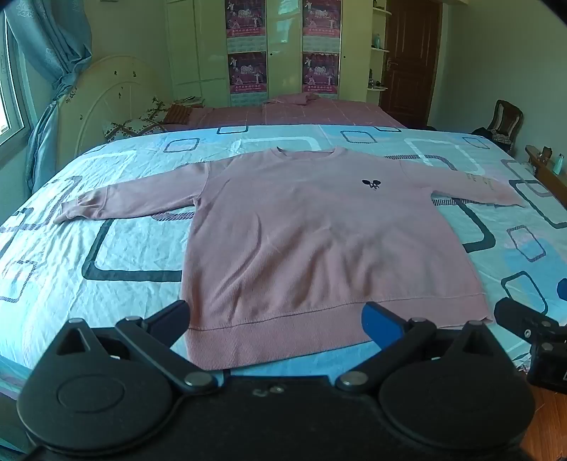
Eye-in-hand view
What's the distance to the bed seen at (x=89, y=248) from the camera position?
40.5 cm.
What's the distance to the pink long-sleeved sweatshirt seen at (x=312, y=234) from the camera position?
43.3 cm.
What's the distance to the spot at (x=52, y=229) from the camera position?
44.1 cm.
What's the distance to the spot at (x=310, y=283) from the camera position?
35.8 cm.
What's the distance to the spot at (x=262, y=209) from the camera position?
48.9 cm.
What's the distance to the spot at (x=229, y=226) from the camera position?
45.4 cm.
